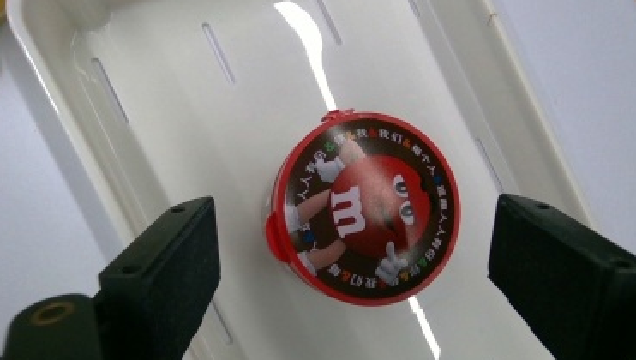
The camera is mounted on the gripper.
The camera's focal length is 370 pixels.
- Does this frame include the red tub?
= Yes
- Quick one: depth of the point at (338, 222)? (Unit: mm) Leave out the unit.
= 116
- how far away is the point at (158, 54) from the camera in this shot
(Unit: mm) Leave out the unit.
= 188
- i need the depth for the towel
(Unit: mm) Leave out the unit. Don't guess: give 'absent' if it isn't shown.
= absent
